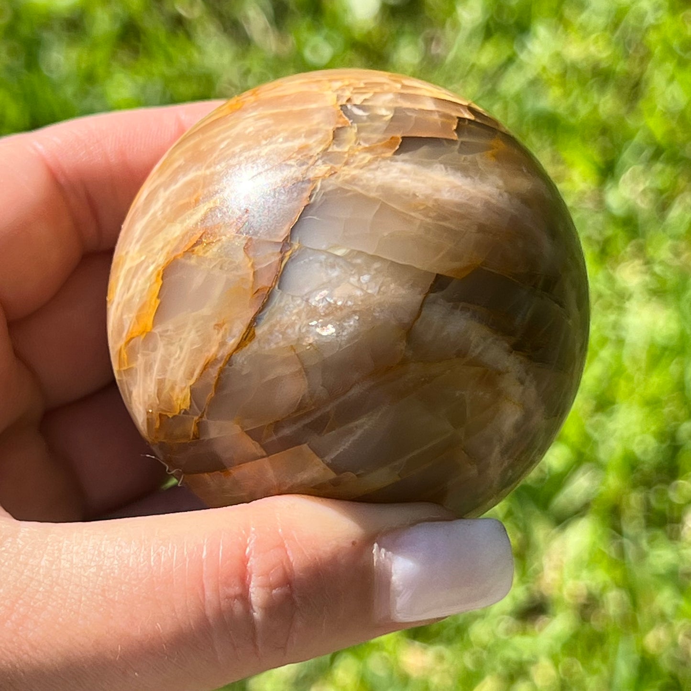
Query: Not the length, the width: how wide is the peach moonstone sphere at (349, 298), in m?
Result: 0.057 metres
